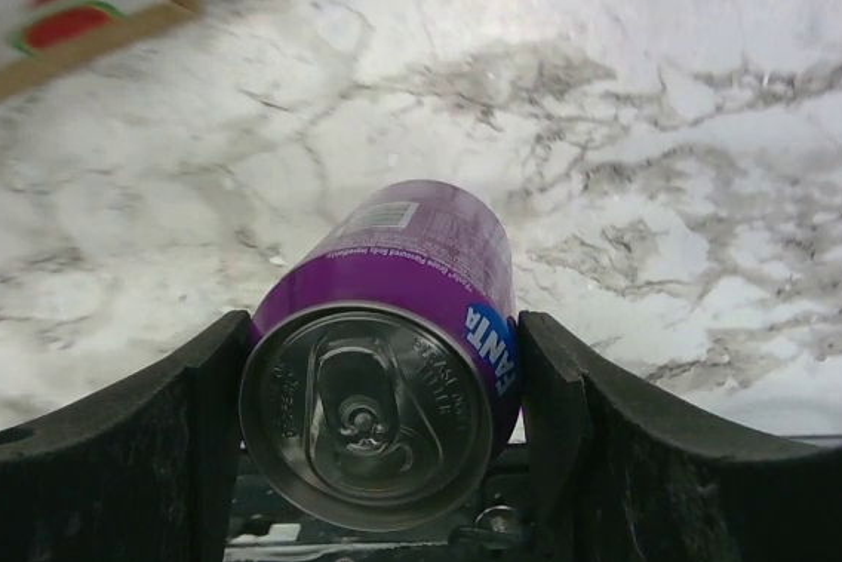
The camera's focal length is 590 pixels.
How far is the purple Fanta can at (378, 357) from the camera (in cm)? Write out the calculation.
Real size ≈ 5.8 cm
Endpoints: (246, 369), (515, 346)
Size in pixels = sqrt((515 - 246)^2 + (369 - 346)^2) = 270 px
Distance = focal length * real size / size in pixels = 590 * 5.8 / 270 = 12.7 cm
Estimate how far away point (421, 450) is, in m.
0.12
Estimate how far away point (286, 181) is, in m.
0.29
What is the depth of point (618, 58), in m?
0.29
